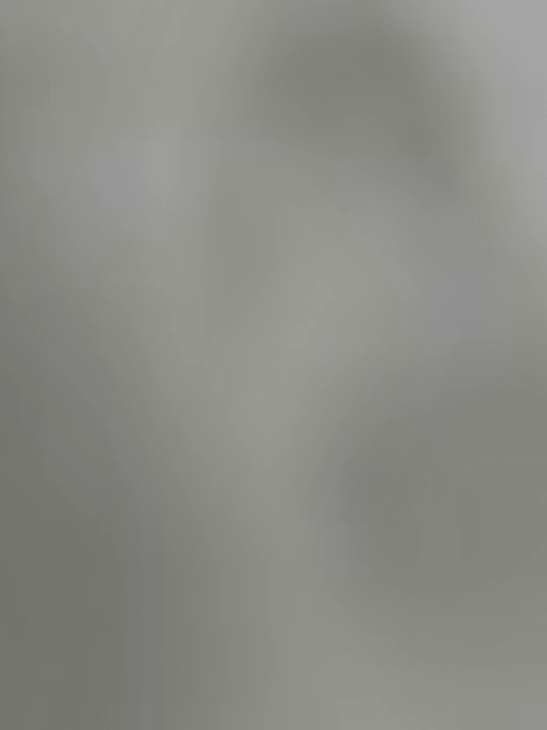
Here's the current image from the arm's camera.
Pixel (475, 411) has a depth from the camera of 0.581 meters.
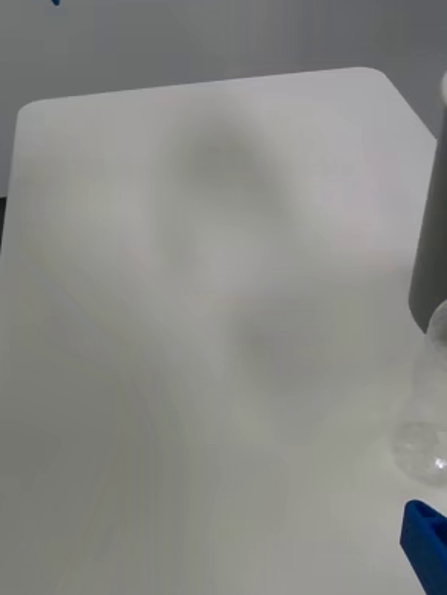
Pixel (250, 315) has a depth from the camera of 0.637 meters.
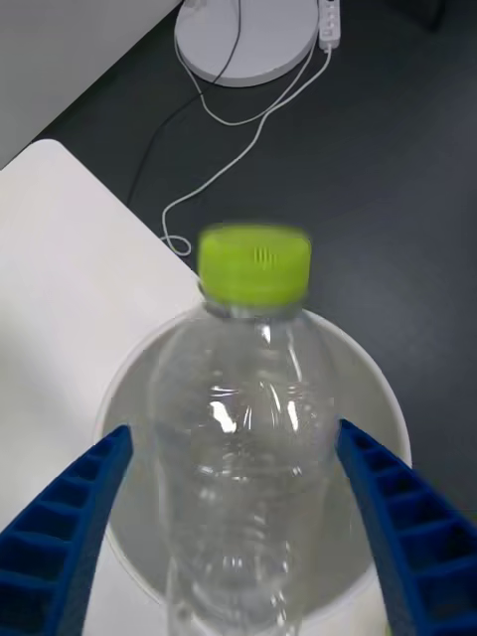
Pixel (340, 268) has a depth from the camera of 1.242 meters.
